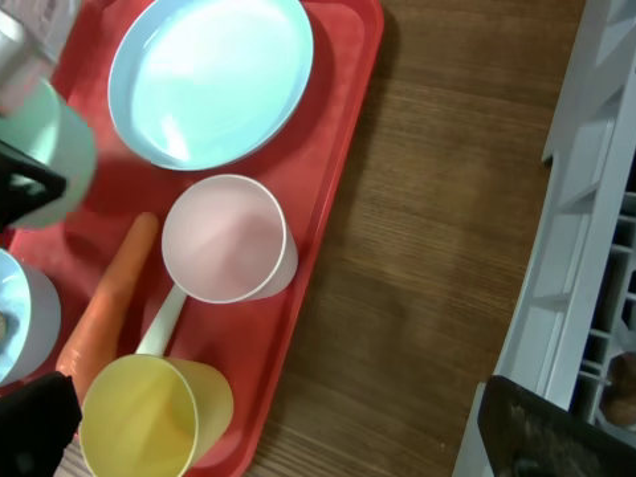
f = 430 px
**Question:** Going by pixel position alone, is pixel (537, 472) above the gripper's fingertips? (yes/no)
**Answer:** No.

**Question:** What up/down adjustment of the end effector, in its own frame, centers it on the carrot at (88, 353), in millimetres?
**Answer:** Down: 140 millimetres.

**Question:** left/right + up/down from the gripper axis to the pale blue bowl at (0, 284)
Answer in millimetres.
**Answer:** Left: 248 millimetres / down: 127 millimetres.

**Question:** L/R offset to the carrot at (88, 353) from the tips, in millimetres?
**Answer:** Left: 140 millimetres.

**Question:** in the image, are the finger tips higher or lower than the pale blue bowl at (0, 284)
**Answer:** Lower.

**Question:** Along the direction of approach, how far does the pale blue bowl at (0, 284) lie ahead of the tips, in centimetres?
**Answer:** About 25.8 centimetres.

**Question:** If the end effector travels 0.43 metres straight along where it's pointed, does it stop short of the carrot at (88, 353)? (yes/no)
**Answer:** No.

